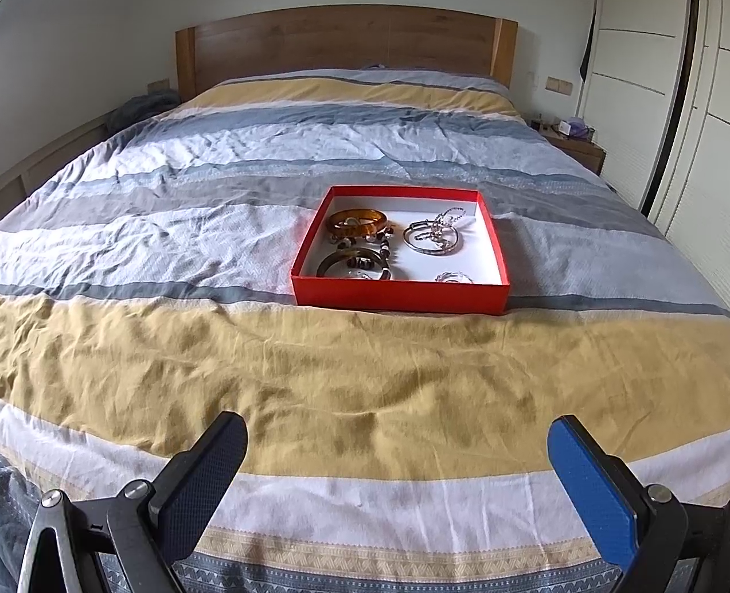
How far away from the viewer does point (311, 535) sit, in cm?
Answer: Around 17.0 cm
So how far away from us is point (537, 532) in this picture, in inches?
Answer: Around 6.5 in
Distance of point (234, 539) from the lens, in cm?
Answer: Around 16.5 cm
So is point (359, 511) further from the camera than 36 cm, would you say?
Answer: No
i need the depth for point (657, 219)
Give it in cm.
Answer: Around 110.2 cm
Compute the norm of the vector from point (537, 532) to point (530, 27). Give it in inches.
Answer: Around 85.4 in
